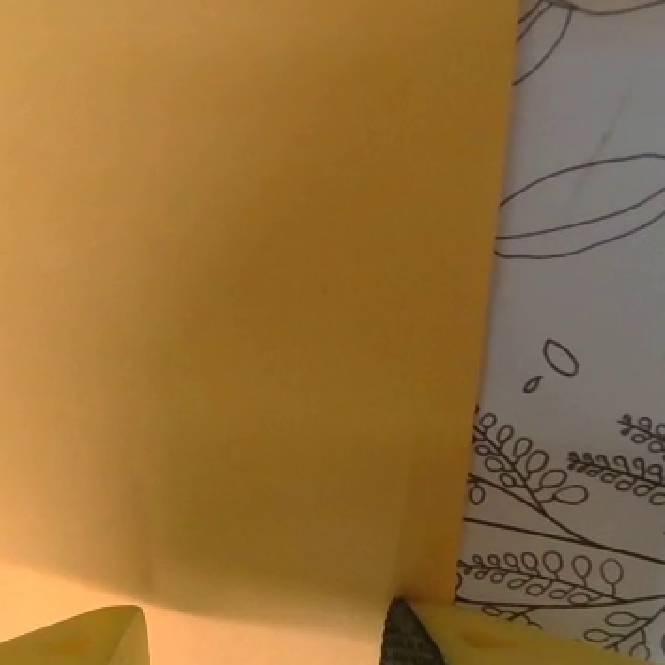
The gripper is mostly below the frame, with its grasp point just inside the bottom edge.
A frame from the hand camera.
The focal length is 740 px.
With depth held fixed, what translation aligns the gripper with the thin bright orange paper sheet at [124, 186]? [centimetres] Answer in JSON. Count right and down as positive.
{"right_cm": -1.7, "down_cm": -5.4}
Along the approach vector, what's the offset from the TCP to the thin bright orange paper sheet at [124, 186]? [centimetres] Answer in JSON.
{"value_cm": 1.3}
